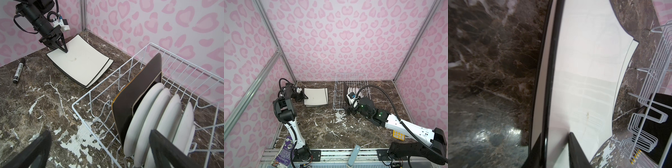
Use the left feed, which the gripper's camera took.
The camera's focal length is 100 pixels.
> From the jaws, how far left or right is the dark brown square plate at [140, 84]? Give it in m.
0.086 m to the right.
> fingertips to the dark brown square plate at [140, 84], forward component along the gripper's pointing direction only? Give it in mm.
Roughly 117 mm.
